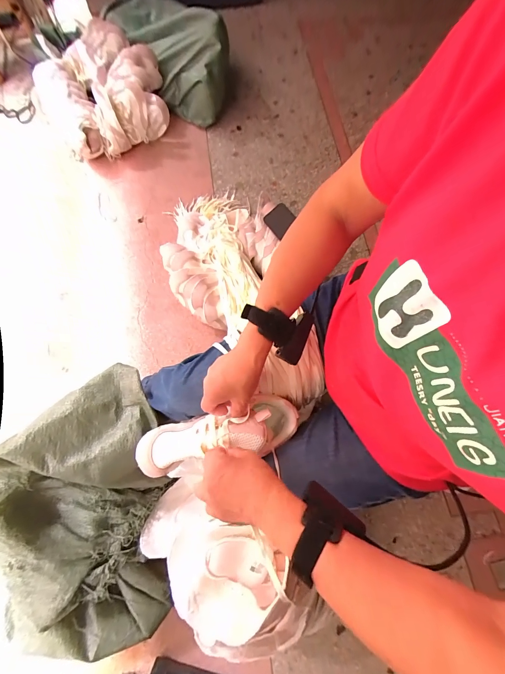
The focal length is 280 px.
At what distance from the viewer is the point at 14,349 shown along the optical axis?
3.519 ft

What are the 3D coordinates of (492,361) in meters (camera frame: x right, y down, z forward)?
(0.145, 0.015, 0.169)

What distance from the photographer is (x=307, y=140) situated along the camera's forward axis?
1209mm

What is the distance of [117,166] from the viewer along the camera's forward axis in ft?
3.73

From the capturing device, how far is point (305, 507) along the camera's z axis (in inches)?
10.78

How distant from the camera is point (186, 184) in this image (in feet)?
3.76

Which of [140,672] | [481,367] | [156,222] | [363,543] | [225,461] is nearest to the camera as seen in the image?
[481,367]

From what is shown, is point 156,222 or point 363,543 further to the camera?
point 156,222

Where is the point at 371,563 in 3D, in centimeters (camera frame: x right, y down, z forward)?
(9.7, 18.5, 22.9)

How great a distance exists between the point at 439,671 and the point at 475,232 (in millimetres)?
282

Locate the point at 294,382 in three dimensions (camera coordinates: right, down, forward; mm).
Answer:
(66, 72, 438)

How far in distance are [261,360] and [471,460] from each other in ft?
0.71

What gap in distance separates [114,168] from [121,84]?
28.5 cm

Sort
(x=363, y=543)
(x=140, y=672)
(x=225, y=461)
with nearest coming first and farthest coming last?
(x=363, y=543), (x=225, y=461), (x=140, y=672)

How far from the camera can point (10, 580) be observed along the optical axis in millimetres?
517

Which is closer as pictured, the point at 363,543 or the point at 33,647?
the point at 363,543

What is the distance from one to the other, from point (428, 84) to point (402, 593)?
1.180ft

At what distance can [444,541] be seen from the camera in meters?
0.74

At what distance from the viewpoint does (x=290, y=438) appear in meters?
0.44

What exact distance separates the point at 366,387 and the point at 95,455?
0.51 meters

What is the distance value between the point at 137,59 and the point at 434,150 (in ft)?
4.94

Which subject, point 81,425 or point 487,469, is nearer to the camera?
point 487,469

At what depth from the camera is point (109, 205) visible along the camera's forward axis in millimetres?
1037
